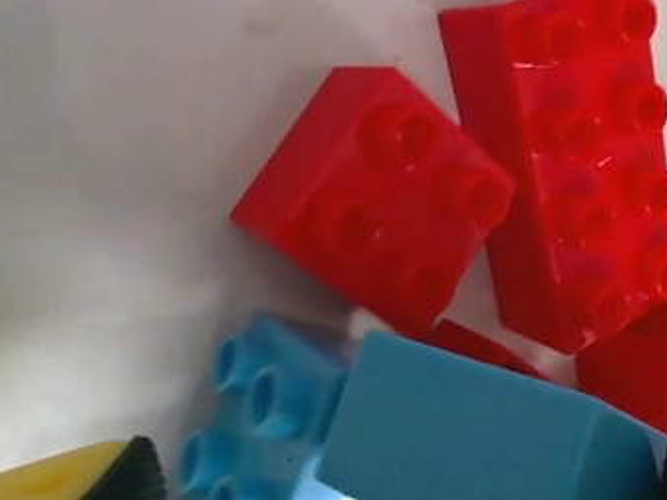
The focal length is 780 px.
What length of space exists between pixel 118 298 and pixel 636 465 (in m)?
0.077

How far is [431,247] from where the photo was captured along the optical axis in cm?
12.0

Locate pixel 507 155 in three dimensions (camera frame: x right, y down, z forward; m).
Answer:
(0.030, -0.016, 0.131)

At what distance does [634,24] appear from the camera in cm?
12.6

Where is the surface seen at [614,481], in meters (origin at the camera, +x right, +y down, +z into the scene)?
(0.031, 0.026, 0.086)

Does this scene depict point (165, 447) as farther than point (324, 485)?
Yes

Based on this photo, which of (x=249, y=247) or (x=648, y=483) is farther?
(x=249, y=247)

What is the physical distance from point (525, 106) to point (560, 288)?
0.034m

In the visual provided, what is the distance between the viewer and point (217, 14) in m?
0.119

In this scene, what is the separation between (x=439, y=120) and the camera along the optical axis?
0.116m

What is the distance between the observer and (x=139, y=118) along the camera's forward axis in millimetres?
117

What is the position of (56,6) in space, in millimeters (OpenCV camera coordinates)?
(-39, -34, 109)

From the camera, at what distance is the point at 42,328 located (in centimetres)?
11.8

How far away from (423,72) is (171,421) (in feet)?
0.237

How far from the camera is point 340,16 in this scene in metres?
0.127

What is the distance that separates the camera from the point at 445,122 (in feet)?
0.385

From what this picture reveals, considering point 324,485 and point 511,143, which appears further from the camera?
point 511,143

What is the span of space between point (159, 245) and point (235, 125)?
0.022 m

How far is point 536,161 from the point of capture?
0.419ft

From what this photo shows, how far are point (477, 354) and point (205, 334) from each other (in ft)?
0.154
